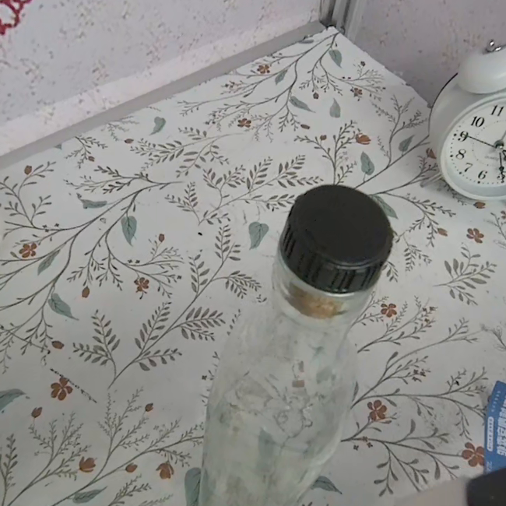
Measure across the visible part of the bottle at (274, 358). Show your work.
Physical size ≈ 5.0 cm
Edges: (227, 342), (354, 385)
Apparent size = √((354 - 227)² + (385 - 342)²) = 134 px
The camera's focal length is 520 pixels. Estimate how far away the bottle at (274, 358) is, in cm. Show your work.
Distance from the camera = focal length · physical size / apparent size = 520 · 5.0 / 134 = 19.4 cm
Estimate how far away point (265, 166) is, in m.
0.519
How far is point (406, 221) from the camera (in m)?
0.493
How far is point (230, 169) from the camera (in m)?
0.513
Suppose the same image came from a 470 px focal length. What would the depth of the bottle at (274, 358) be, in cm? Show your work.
Distance from the camera = focal length · physical size / apparent size = 470 · 5.0 / 134 = 17.5 cm
